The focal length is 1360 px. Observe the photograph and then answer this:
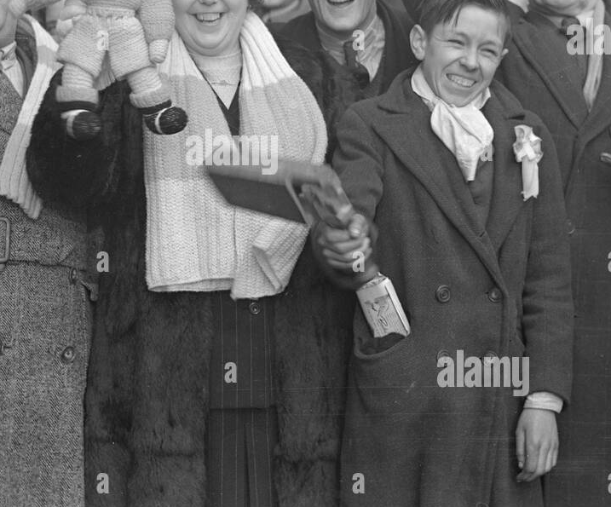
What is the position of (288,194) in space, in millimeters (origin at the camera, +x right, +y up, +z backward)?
(-45, 157, -3632)

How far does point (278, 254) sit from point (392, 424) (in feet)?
1.82

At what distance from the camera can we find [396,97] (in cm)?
370

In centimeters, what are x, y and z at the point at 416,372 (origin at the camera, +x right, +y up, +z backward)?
(30, -32, -369)

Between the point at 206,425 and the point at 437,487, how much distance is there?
633 mm

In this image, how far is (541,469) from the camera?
12.2ft

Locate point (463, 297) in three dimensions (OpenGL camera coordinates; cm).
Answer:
(42, -12, -365)

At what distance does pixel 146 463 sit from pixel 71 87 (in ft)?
3.32

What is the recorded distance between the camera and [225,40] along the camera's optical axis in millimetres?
3696

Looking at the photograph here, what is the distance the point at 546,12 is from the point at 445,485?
1.39m

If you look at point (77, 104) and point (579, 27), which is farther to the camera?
point (579, 27)

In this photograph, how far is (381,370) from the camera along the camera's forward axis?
12.0ft

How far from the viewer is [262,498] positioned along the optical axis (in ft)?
12.0

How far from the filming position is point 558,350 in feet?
12.2

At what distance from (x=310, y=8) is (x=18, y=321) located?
52.8 inches

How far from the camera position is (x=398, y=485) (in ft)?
12.1

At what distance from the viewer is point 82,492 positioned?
3654 mm

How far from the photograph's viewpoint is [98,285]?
370 centimetres

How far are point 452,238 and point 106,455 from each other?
3.58 feet

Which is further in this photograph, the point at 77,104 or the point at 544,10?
the point at 544,10
